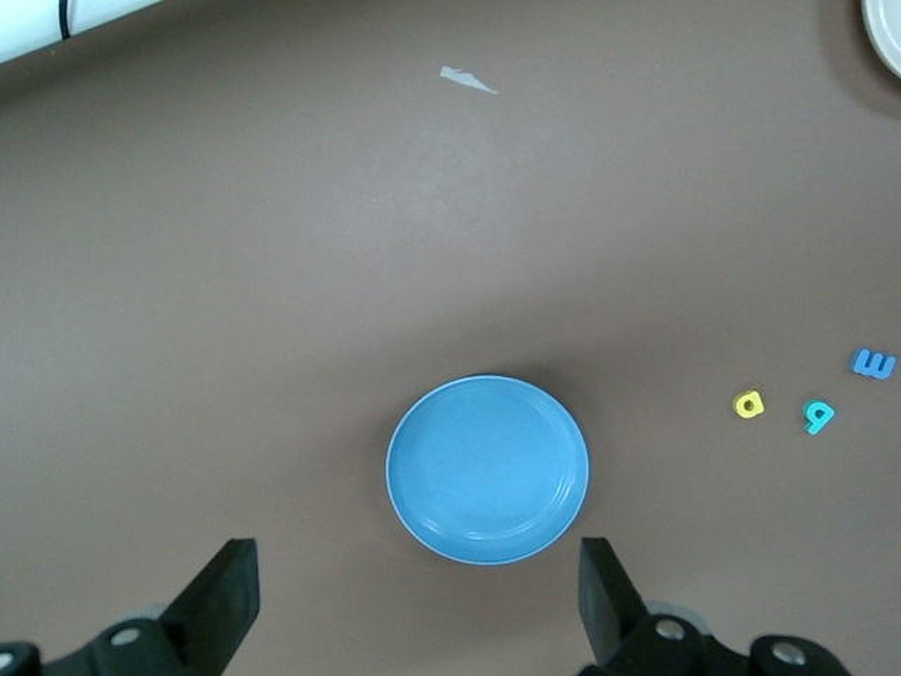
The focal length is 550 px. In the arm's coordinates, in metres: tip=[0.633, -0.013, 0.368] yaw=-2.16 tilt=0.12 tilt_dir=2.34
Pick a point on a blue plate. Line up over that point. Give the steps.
Blue plate: pixel (486, 468)
Going straight down, the gripper lands at: (453, 328)
Offset right in the image ≈ 0.030 m
Offset up in the image ≈ -0.140 m
Image right, in the arm's axes = (cos(yaw), sin(yaw)) = (cos(-2.16), sin(-2.16)) = (-0.556, -0.831)
Image up, in the arm's axes = (-sin(yaw), cos(yaw)) = (0.831, -0.556)
Move = offset right × image right + offset up × image up = 0.030 × (-0.556, -0.831) + (-0.140) × (0.831, -0.556) = (-0.133, 0.053) m
Goal = tip + move = (0.633, -0.013) + (-0.133, 0.053) = (0.500, 0.040) m
Length of the move = √((-0.133)² + 0.053²) = 0.143 m
Lined up before moving (within 0.02 m)? 0.143 ≥ 0.02, so no
